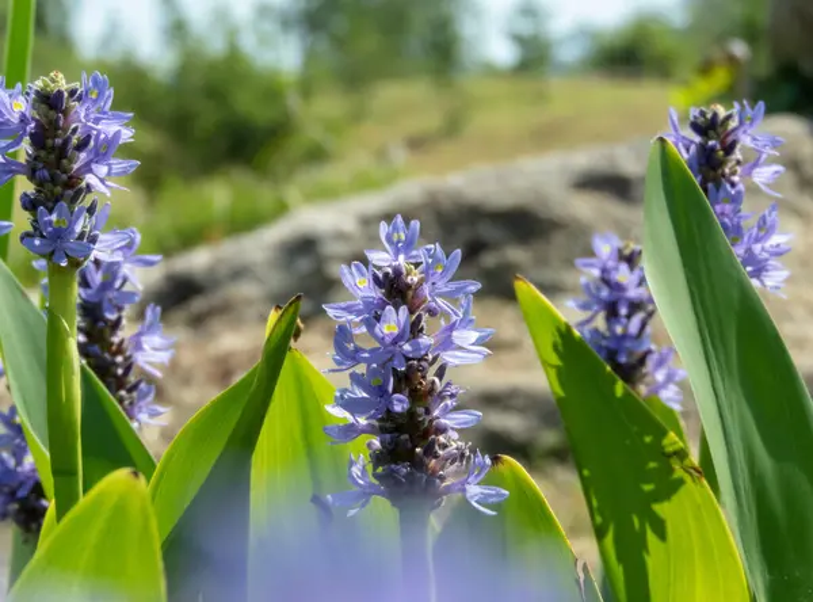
- Find the distance between the broad green leaf at 218,479 and the camera. Report lengths in mm.
- ~447 millimeters
- I'm about to grab the flower stem at 63,388. How wide is it? Report lengths in mm.
- ~9 millimeters
- Looking at this photo, what's the depth of the flower stem at 63,388? Report lengths in mm.
- ~445 millimeters
- What is the true 3D distance from the broad green leaf at 218,479 to the flower stem at 63,388? Report lengths in mm.
- ~54 millimeters
